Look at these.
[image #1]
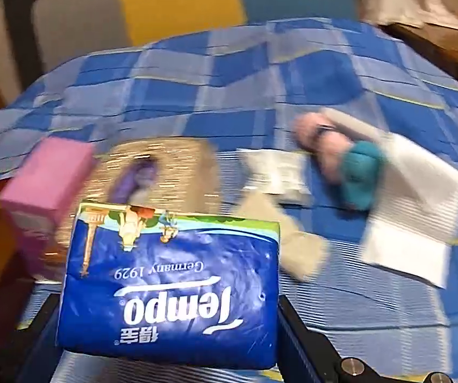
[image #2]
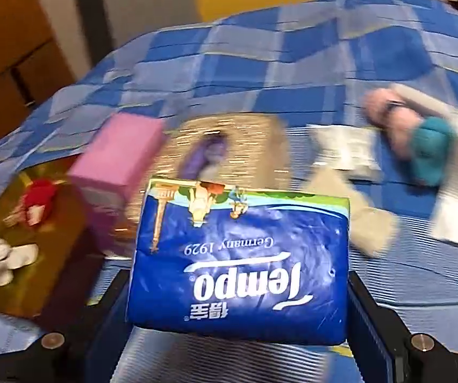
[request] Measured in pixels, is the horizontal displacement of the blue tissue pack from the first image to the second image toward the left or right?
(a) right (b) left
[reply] a
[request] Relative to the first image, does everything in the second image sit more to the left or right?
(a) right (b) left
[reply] a
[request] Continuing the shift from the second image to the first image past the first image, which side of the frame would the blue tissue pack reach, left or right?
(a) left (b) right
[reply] a
